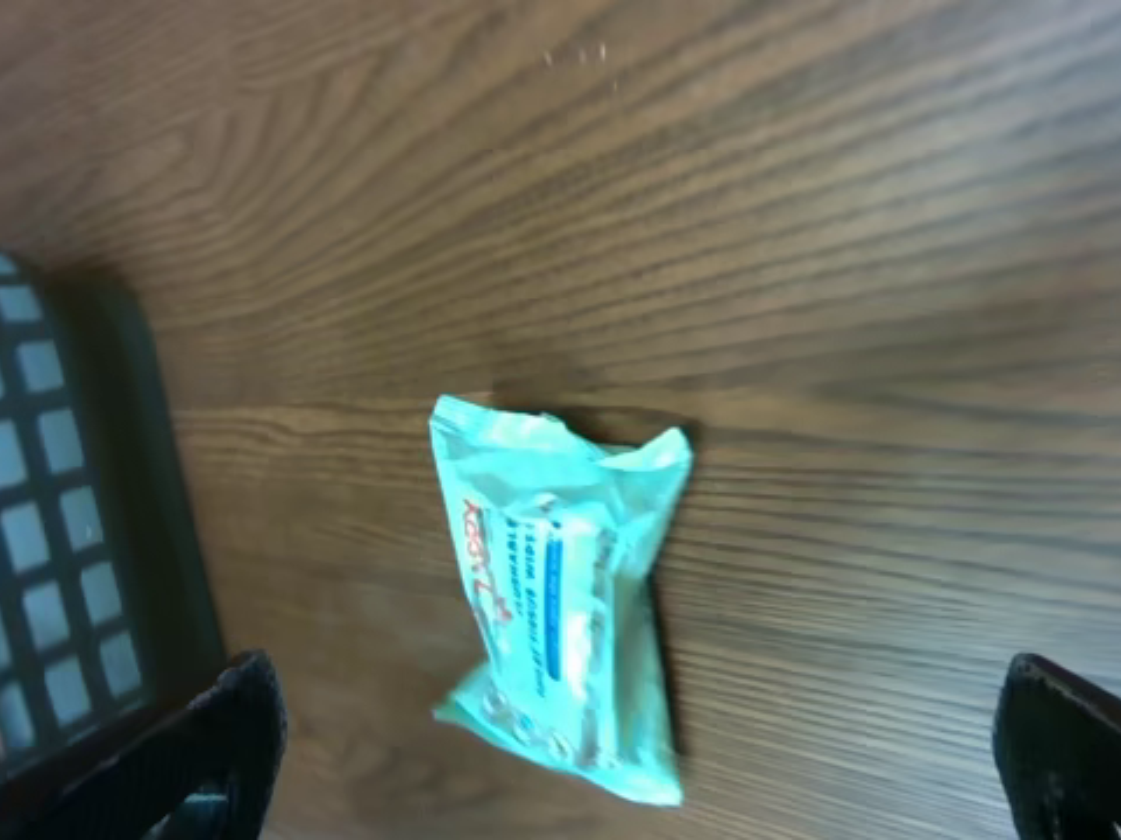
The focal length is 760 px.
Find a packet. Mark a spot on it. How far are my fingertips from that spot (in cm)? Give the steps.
Where the fingertips would meet: at (633, 694), depth ≈ 9.5 cm
Packet: at (561, 500), depth ≈ 21.7 cm
Forward = object depth − fingertip depth = 21.7 − 9.5 = 12.2 cm
Right of the fingertips ≈ -2.1 cm
Down from the fingertips ≈ -1.1 cm
Distance = √(forward² + right² + down²) = √(12.2² + (-2.1)² + (-1.1)²) = 12.4 cm
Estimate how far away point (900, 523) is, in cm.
20.0
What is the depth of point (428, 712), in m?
0.324
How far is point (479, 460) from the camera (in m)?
0.224
